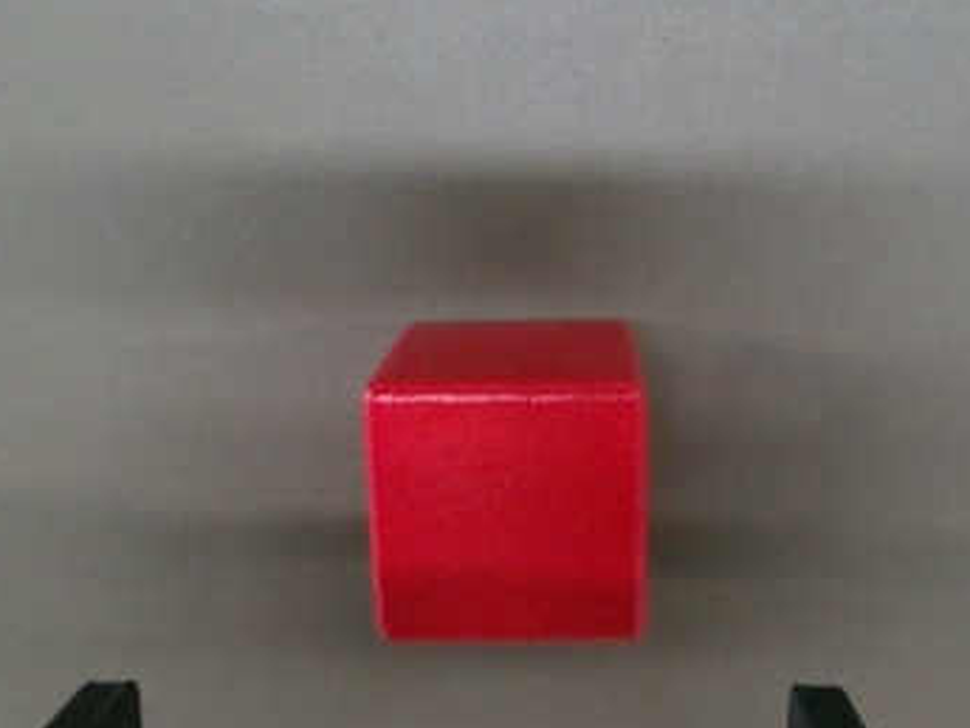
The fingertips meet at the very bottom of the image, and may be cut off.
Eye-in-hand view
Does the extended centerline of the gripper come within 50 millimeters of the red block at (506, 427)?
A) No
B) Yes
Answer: B
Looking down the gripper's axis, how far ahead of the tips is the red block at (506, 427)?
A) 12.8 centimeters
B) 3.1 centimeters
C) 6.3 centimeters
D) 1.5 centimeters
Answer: B
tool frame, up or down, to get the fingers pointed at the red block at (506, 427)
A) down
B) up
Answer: B
